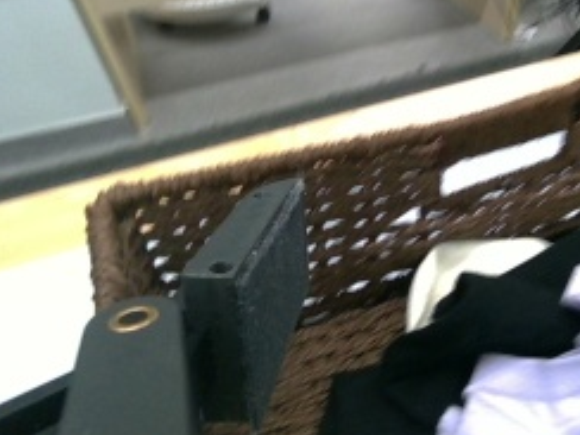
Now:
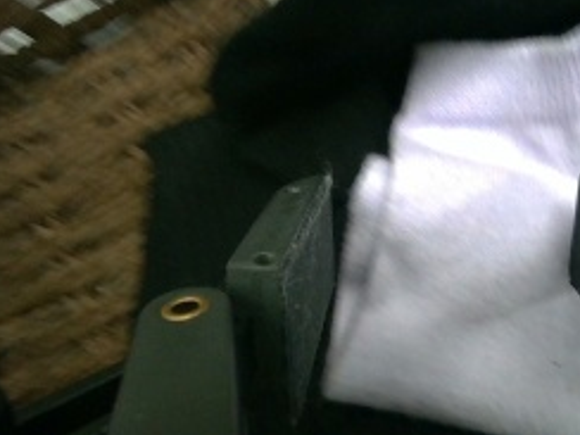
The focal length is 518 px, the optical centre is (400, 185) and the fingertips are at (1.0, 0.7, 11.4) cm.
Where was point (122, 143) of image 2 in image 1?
[316, 378]
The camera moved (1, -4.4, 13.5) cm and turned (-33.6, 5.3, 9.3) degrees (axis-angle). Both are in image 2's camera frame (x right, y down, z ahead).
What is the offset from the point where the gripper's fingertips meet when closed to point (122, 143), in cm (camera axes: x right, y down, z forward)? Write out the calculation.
In image 1: (316, 378)
Lens distortion: small
Corrected for the turn = (316, 378) rotated by (33.6, -5.3, -9.3) degrees = (277, 80)
Parallax in x = 277 - 122 = 155 px
Pixels from centre = 277 - 400 = -123 px
Depth = (focal length * move right - pixels from centre * move ahead) / parallax = (518 * 1 - (-123) * 13.5) / 155 = (518 - (-1660.5)) / 155 = 2178.5 / 155 = 14.1 cm
Right of the camera = (x - centre x) * depth / focal length = (122 - 400) * 14.1 / 518 = -7.6 cm
Down from the camera = (y - centre y) * depth / focal length = (143 - 185) * 14.1 / 518 = -1.1 cm
Offset = (right, down, depth) - fingertips = (-7.6, -1.1, 14.1) - (1.0, 0.7, 11.4) = (-8.6, -1.8, 2.7) cm
Would closing now pinch that exact spot? no
